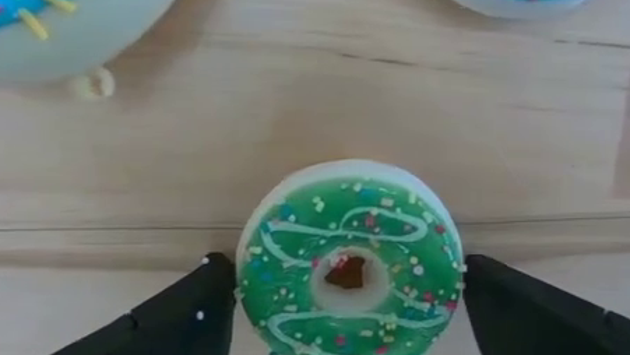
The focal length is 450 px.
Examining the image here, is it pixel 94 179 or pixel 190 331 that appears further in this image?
pixel 94 179

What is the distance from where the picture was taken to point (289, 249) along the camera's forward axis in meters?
0.091

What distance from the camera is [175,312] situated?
0.243ft

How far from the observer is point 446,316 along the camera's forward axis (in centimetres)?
9.7

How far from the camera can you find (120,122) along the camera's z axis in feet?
0.335

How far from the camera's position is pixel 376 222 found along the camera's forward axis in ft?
0.298

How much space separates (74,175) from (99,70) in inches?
1.00

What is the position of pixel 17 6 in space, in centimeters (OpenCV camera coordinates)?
(-4.6, -2.7, 7.0)

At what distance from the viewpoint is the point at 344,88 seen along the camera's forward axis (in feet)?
0.334

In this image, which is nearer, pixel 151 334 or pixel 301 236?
pixel 151 334

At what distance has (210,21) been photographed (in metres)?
0.098

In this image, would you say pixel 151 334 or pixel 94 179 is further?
pixel 94 179

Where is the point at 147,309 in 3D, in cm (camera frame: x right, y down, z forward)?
(-2.8, 2.2, 7.5)

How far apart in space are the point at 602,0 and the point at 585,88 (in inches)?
0.72

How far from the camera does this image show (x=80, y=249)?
108mm

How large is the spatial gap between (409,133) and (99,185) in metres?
0.073

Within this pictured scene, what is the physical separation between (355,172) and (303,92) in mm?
23

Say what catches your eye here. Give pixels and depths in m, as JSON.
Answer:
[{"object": "small green-iced donut", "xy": [351, 273], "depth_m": 0.100}]
